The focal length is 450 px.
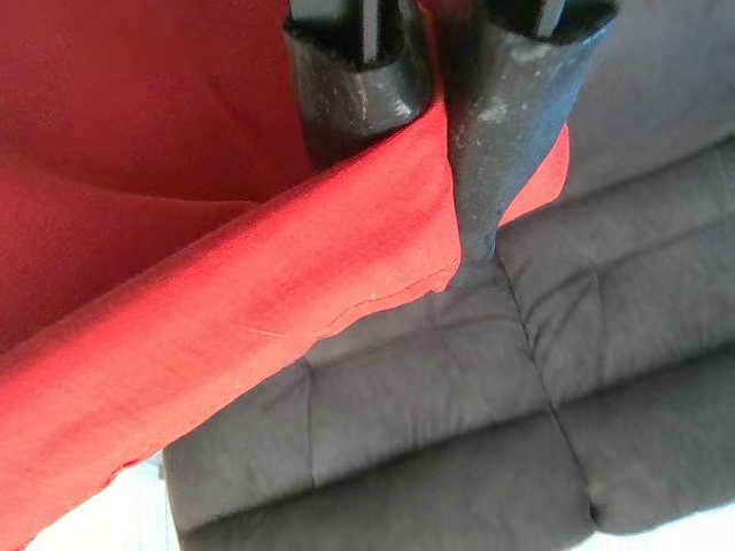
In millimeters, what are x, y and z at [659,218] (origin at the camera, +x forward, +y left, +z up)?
(762, -491, 106)

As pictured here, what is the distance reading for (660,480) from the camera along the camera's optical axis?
0.68 m

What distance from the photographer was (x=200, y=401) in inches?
2.75

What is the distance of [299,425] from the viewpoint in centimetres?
79.8

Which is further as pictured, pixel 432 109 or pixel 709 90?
pixel 709 90

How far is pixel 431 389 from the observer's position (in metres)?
0.78

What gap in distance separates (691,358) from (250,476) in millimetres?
775

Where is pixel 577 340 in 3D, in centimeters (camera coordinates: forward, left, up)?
(77.4, -35.4, -10.2)

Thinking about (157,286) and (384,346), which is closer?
(157,286)

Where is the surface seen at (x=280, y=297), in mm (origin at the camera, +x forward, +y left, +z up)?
(62, 12, -2)

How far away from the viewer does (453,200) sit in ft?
0.22

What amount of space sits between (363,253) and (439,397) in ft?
2.48

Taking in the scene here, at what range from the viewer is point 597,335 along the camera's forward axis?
0.77m

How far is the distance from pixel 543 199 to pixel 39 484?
0.10 m

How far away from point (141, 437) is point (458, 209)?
0.197 ft

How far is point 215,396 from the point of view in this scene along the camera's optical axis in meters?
0.07

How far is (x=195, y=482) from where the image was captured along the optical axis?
31.89 inches

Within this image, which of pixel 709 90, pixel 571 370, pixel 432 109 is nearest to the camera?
pixel 432 109

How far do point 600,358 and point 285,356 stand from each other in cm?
81.0

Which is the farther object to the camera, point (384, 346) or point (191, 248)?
point (384, 346)

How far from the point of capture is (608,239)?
2.546ft

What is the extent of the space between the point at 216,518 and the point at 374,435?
1.072 feet

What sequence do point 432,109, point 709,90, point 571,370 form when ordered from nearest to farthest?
1. point 432,109
2. point 709,90
3. point 571,370
